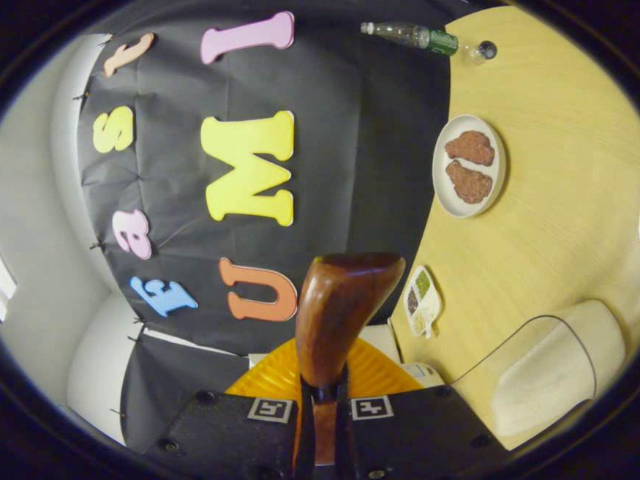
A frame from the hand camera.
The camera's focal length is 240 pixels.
In this image, the depth of the spot at (322, 154) is roughly 60.3 cm.
Seen from the camera, the wooden spoon located at (336, 315) lies at a depth of 7.5 cm.
Relative to the spot at (349, 408), the white plate located at (469, 165) is further back by 29.6 cm.
The z-distance from the camera to the spot at (208, 214) is 74.6 cm.
The little divided dish located at (420, 301) sits 55.5 cm from the camera.
